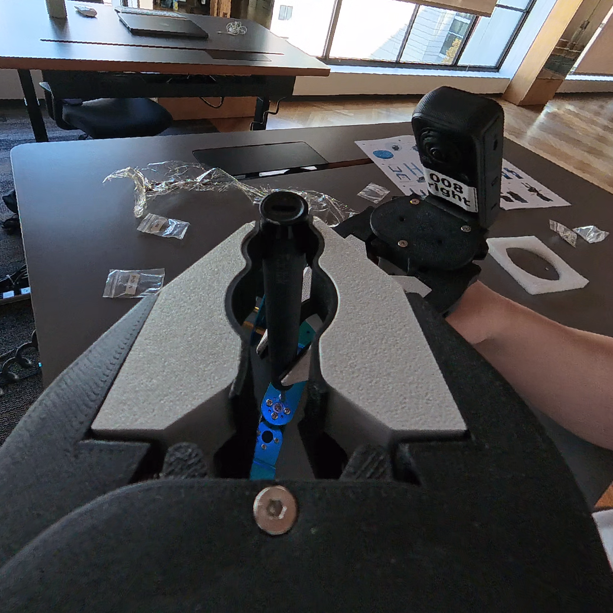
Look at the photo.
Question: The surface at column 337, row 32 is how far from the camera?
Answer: 371.0 centimeters.

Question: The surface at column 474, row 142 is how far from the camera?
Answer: 17.7 centimeters.

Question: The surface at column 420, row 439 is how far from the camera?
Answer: 6.8 centimeters.

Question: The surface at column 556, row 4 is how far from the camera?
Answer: 459.7 centimeters.

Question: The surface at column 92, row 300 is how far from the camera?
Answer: 37.8 centimeters.

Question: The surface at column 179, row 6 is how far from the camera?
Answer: 232.1 centimeters.

